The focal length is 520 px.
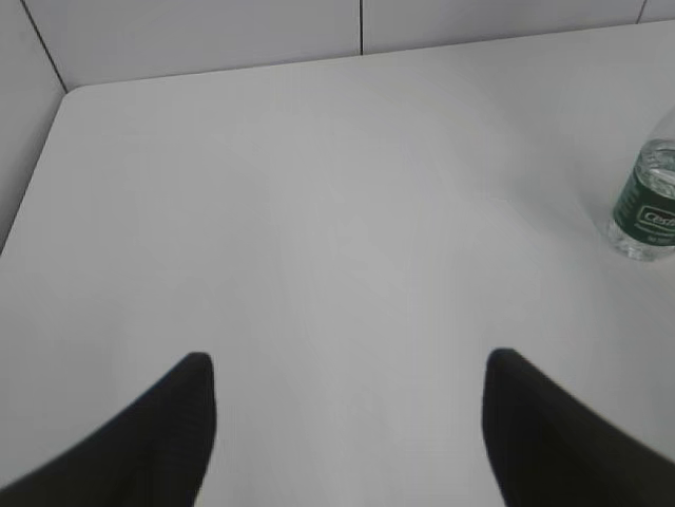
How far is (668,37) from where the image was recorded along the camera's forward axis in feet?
2.29

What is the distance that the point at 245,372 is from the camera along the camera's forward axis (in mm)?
407

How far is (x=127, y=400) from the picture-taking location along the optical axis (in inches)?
15.68

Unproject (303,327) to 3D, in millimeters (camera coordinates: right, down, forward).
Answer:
(-28, 76, 430)

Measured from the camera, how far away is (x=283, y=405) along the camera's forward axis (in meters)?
0.39

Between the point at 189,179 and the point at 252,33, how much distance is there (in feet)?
0.78

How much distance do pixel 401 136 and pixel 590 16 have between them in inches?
13.81

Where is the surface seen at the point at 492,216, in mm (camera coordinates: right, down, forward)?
(148, -19, 499)

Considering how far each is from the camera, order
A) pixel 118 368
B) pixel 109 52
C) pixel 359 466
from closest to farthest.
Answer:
pixel 359 466
pixel 118 368
pixel 109 52

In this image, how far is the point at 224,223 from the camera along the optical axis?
51.8cm

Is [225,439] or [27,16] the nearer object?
[225,439]

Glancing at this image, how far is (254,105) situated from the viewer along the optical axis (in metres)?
0.66

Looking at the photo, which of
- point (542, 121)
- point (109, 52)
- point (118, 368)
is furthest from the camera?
point (109, 52)

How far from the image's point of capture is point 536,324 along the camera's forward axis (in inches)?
16.41

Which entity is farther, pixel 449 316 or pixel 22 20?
pixel 22 20

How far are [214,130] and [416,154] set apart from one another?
0.799 ft

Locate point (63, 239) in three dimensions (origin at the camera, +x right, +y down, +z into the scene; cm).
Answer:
(-27.1, 0.3, 51.9)

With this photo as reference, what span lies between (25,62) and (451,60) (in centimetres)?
52.8

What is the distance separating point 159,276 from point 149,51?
358 millimetres

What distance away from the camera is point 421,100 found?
638 millimetres

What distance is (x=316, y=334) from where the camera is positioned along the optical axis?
1.393 ft

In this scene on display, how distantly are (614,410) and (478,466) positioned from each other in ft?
0.35
